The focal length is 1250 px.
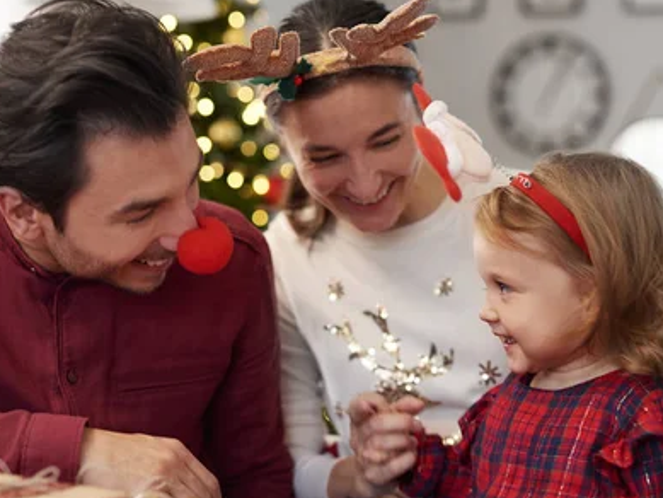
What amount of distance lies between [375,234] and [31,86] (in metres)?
0.66

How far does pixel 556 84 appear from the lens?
21.3 ft

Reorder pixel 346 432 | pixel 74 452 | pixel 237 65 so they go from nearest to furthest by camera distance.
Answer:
pixel 74 452
pixel 237 65
pixel 346 432

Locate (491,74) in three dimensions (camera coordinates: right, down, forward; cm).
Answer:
(84, -92, 661)

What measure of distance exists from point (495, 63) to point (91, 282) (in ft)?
17.0

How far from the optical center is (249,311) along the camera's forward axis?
5.94ft

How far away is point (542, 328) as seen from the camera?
58.6 inches

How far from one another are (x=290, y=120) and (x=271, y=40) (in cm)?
20

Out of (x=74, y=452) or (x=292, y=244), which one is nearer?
(x=74, y=452)

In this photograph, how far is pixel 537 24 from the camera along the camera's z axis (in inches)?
258

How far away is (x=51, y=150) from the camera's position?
5.02 feet

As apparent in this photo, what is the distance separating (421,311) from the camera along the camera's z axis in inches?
77.3

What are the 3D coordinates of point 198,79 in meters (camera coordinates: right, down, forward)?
(-0.18, -0.22, 1.67)

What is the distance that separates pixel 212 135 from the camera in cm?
406

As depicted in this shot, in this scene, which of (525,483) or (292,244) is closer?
(525,483)

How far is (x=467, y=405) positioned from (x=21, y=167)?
77cm

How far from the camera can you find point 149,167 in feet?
5.01

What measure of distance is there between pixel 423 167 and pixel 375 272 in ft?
0.63

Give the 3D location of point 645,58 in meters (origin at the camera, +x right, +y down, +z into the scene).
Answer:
(1.59, -0.96, 6.34)

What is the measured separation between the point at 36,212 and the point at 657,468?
2.69 ft

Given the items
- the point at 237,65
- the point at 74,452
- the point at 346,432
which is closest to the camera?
the point at 74,452

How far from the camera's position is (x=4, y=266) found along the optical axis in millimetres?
1666
